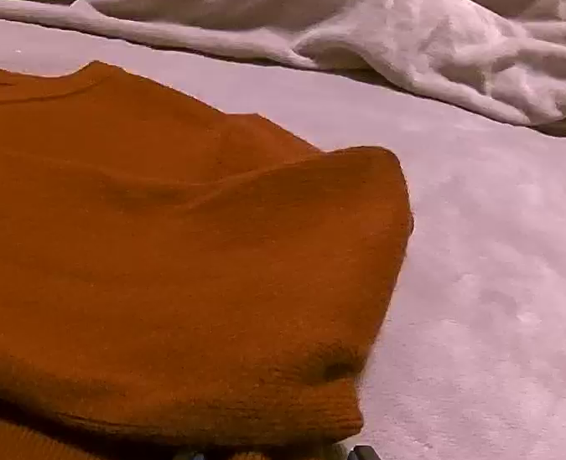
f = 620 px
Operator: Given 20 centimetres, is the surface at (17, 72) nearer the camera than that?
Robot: No.
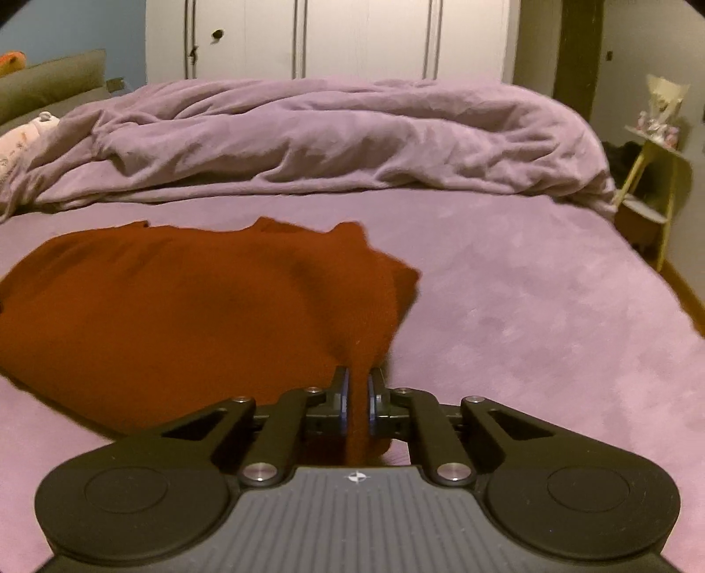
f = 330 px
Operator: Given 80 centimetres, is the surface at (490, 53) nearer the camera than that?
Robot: No.
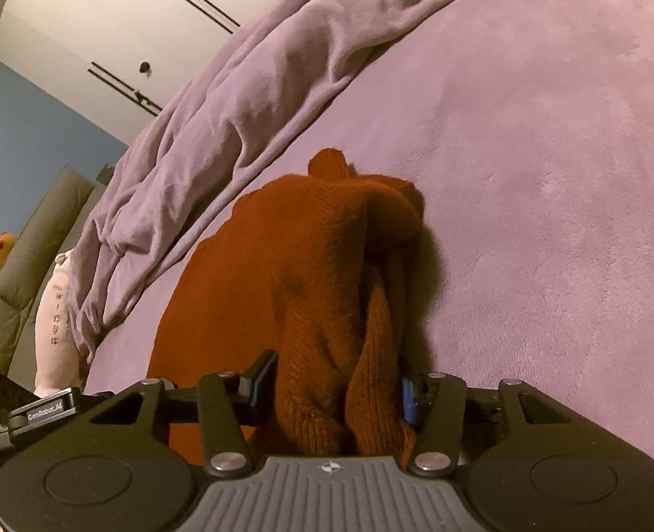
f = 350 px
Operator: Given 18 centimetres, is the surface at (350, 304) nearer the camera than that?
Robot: Yes.
